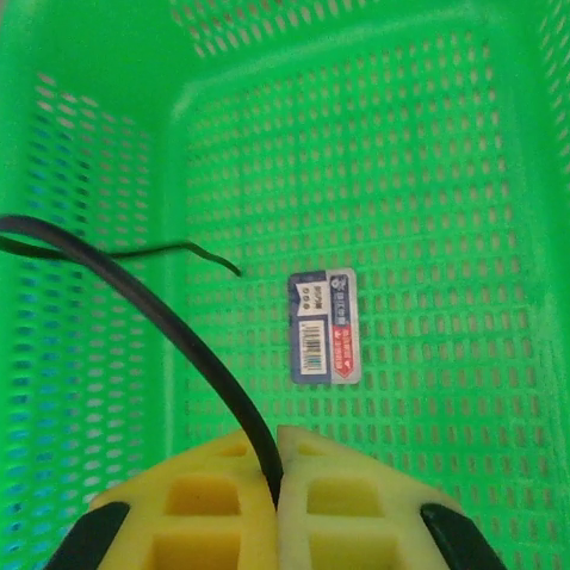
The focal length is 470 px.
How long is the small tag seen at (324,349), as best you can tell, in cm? 5.4 cm.
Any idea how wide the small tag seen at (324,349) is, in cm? 3.4 cm.
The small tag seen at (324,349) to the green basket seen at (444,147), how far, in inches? 4.4 in.
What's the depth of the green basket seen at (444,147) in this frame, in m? 0.219 m.
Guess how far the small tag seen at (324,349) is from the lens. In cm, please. 22.5 cm.
